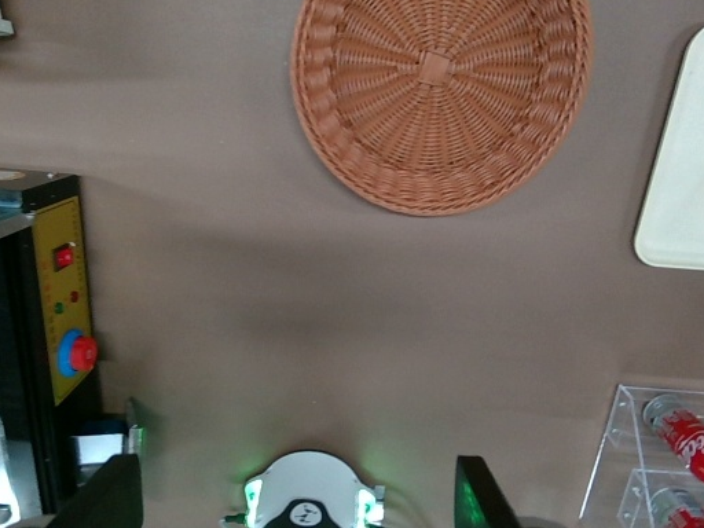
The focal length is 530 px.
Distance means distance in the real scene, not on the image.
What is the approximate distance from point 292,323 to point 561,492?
461mm

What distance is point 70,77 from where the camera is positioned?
1.970ft

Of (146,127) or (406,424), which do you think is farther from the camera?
(406,424)

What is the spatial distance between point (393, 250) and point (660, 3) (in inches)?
14.72

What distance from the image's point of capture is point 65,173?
62.7cm

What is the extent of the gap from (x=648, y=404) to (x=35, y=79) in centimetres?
84.7

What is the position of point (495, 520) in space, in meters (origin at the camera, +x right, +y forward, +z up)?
(0.031, 0.112, -0.055)

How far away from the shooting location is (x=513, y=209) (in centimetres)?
63.1

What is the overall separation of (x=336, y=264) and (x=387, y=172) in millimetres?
132

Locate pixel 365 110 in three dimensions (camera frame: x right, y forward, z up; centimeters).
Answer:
(1.4, 59.2, 16.7)

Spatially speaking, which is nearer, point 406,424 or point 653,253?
point 653,253

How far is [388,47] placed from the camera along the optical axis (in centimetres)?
57.2

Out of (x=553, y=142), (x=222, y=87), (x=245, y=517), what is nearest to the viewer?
(x=553, y=142)

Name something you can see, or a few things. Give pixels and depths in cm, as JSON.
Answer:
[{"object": "basket", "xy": [442, 80], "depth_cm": 57.9}]

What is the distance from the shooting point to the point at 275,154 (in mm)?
620

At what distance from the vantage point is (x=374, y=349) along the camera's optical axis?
0.693 meters

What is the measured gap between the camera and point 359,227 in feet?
2.112

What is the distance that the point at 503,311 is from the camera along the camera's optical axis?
671 mm
